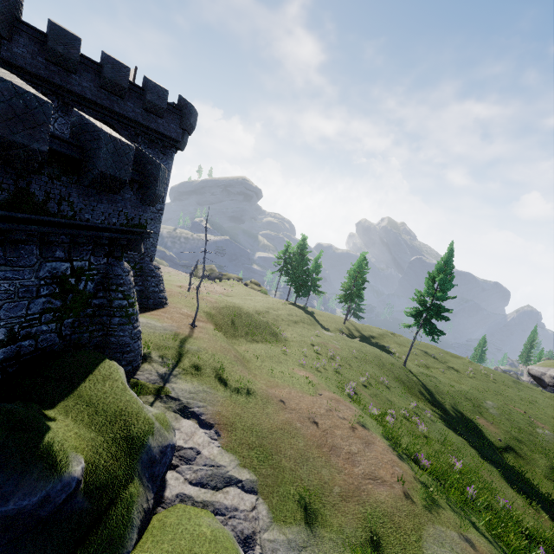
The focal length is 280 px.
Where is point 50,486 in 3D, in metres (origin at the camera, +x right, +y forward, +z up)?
(-5.45, 6.67, -5.03)

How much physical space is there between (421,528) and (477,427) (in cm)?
2239

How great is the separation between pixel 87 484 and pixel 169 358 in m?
7.78

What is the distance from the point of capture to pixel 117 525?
7.15 metres

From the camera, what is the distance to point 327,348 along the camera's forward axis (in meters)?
29.5

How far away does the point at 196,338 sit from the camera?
18375 mm

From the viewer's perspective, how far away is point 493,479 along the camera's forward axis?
18.9 m

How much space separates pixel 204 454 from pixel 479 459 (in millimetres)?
21787

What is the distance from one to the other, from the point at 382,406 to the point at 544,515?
430 inches

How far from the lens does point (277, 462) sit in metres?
11.1

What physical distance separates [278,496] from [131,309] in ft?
31.9

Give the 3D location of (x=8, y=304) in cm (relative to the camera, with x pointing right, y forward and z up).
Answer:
(-838, 863, -85)

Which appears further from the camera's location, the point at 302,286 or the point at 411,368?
the point at 302,286

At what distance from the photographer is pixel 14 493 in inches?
253

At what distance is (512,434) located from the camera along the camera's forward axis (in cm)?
2656

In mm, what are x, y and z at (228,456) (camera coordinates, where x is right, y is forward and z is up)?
(-1888, 10695, -6935)

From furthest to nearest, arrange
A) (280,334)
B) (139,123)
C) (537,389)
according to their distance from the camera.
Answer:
(537,389)
(280,334)
(139,123)

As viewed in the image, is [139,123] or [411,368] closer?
[139,123]

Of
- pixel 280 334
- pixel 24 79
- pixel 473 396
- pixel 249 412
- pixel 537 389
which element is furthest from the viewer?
pixel 537 389

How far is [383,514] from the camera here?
975 cm

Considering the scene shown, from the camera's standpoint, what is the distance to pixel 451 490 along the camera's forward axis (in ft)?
41.7

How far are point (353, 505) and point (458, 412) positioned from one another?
77.4 ft

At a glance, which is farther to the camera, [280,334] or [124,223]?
[280,334]
